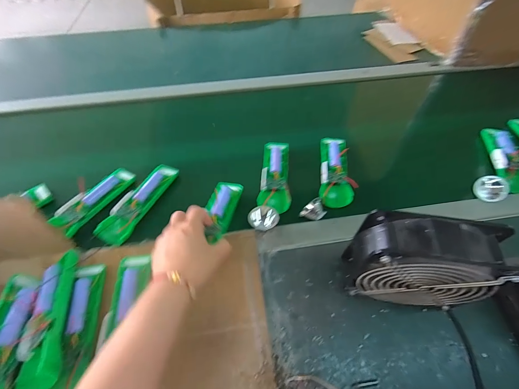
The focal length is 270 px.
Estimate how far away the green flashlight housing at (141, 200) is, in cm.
46.7
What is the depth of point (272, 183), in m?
0.491
